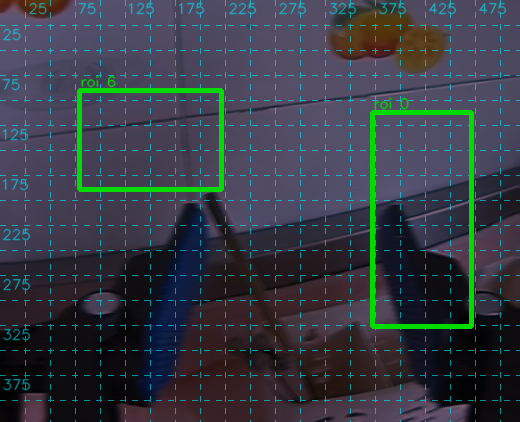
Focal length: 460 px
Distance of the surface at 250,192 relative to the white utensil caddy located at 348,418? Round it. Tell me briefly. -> Roughly 18 centimetres in a straight line.
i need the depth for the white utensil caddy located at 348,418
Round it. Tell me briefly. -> It's 25 centimetres away.
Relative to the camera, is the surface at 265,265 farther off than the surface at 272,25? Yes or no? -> yes
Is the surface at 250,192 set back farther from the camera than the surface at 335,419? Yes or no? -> yes
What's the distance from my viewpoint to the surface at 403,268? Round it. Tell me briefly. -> 10 centimetres, roughly.
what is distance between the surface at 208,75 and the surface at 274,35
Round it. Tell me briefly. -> Straight line: 5 centimetres.
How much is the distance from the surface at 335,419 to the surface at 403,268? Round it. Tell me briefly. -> roughly 18 centimetres
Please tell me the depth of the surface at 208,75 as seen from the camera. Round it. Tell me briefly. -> Estimated at 27 centimetres.
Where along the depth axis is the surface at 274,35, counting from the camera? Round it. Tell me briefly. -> It's roughly 27 centimetres from the lens.
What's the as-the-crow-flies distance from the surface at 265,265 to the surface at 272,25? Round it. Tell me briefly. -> Straight line: 19 centimetres.
